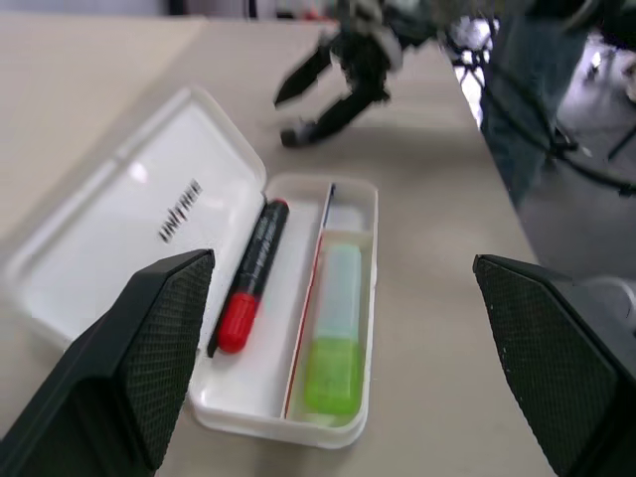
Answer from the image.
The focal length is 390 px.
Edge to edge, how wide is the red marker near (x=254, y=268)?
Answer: 1.7 cm
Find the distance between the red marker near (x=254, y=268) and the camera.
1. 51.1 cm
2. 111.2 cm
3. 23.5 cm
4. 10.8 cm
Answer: 3. 23.5 cm
